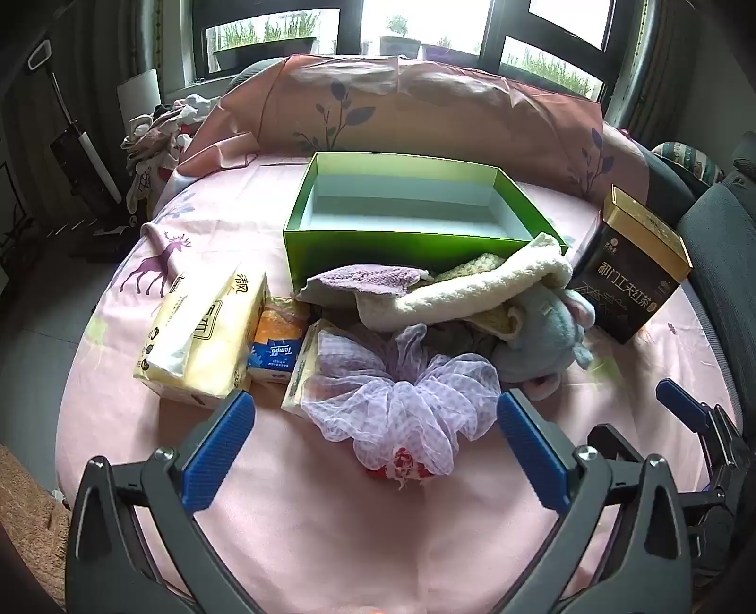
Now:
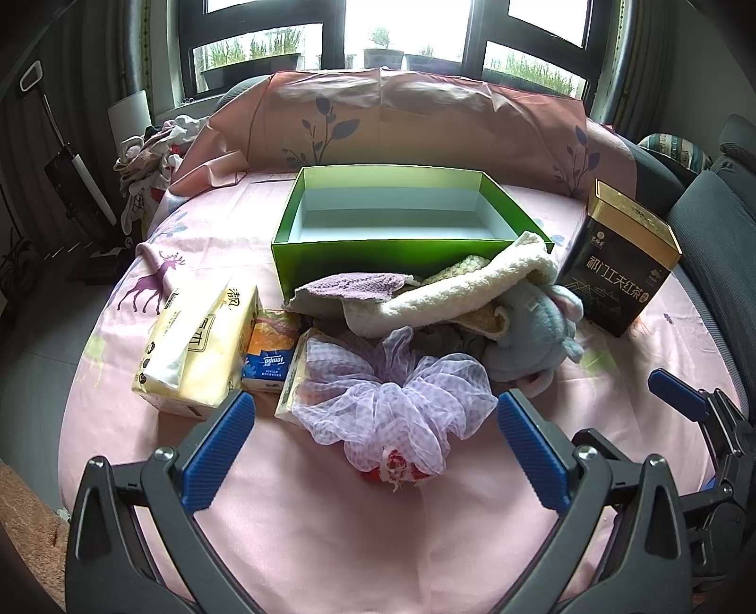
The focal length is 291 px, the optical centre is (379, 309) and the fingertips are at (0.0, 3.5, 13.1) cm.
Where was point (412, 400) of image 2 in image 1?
[426, 400]
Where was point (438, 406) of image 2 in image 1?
[451, 408]
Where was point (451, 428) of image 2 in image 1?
[461, 430]
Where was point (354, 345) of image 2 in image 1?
[365, 339]
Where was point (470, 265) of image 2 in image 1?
[485, 263]
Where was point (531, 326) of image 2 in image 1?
[544, 330]
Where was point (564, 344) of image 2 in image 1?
[575, 350]
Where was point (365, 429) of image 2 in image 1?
[378, 429]
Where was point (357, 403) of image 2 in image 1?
[370, 401]
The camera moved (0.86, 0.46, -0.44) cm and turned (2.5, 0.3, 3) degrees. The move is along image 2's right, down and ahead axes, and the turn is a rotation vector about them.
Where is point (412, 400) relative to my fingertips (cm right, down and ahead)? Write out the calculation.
In image 1: (426, 400)
Lens distortion: too large to triangulate
Estimated depth ≈ 14.7 cm
Right of the camera ≈ 1.7 cm
Down from the camera ≈ 4.8 cm
From the fingertips = (right, down, depth) − fingertips = (1.7, 4.8, 14.7) − (0.0, 3.5, 13.1) = (1.7, 1.3, 1.6) cm
If I closed now, would that point be between the fingertips? maybe
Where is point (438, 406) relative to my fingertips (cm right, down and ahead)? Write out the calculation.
In image 1: (451, 408)
Lens distortion: too large to triangulate
Estimated depth ≈ 14.3 cm
Right of the camera ≈ 3.1 cm
Down from the camera ≈ 5.1 cm
From the fingertips = (right, down, depth) − fingertips = (3.1, 5.1, 14.3) − (0.0, 3.5, 13.1) = (3.1, 1.6, 1.2) cm
If I closed now, would that point be between the fingertips? no
